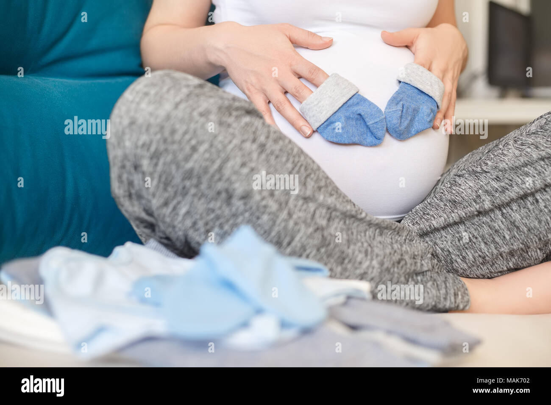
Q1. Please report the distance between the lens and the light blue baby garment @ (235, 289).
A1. Around 22.1 inches.

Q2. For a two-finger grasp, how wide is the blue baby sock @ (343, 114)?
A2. Around 2.5 inches.

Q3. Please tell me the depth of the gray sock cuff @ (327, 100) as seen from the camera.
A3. Around 29.9 inches.

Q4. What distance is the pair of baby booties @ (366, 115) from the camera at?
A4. Around 29.9 inches.

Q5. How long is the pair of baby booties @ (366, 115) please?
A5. Around 5.9 inches.

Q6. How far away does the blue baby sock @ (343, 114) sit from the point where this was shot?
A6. Around 29.8 inches.

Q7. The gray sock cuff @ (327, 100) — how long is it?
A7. Around 2.4 inches.

